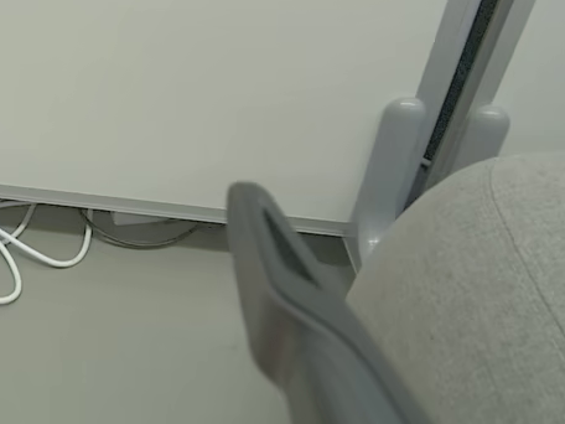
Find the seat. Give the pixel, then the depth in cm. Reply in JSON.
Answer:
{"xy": [564, 320], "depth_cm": 27.8}

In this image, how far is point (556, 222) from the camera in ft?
1.064

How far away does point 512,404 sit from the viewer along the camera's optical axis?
0.868ft

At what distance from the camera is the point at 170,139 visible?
65.6 cm

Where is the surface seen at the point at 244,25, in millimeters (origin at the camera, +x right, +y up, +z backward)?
(-36, 180, -589)

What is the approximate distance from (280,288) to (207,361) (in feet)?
1.926

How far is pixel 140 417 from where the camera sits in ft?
1.881

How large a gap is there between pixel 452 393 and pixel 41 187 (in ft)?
1.750

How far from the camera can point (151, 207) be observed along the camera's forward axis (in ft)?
2.330

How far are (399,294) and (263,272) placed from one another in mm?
285

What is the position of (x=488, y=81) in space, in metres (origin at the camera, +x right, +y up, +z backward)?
(0.195, 0.129, -0.655)

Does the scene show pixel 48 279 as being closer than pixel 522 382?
No

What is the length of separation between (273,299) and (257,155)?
0.603 m

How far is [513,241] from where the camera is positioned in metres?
0.323

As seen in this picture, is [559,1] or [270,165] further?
[270,165]

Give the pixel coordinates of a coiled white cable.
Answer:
(17,274)

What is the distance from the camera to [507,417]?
263 millimetres

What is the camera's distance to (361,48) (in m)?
0.618
